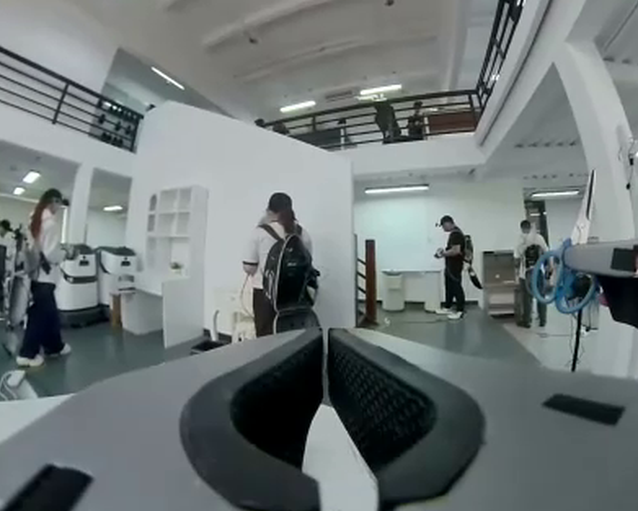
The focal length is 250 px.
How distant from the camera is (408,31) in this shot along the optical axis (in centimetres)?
404.1

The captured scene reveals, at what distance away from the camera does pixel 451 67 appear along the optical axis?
3.830 meters

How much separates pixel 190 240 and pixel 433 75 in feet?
23.609

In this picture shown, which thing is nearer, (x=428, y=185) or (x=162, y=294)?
(x=162, y=294)

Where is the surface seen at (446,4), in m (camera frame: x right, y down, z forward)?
(2.337, -4.371, 2.658)

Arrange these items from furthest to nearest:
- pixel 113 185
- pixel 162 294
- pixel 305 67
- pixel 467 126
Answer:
pixel 305 67, pixel 113 185, pixel 467 126, pixel 162 294

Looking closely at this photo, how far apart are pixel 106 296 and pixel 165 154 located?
2.271 metres

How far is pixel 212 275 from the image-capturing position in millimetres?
2936

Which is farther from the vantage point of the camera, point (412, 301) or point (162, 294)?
point (412, 301)

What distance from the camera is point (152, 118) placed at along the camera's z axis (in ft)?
11.225

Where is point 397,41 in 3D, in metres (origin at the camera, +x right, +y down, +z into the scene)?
(1.924, -5.058, 4.354)

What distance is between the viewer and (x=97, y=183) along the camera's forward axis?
3803 mm

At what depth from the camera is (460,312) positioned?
3709 millimetres

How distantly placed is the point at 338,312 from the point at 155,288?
1993mm

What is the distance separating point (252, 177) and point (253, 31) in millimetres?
4577

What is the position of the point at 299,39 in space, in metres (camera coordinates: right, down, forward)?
(-0.503, -5.133, 4.497)

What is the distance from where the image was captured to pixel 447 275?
12.571 ft

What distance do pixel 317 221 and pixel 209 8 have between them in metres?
5.614

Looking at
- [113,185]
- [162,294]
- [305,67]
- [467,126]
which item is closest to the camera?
[162,294]

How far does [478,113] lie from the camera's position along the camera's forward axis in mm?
3154

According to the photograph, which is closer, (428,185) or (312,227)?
(312,227)

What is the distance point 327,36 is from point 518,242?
6.163 metres

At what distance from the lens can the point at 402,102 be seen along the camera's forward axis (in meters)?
3.482
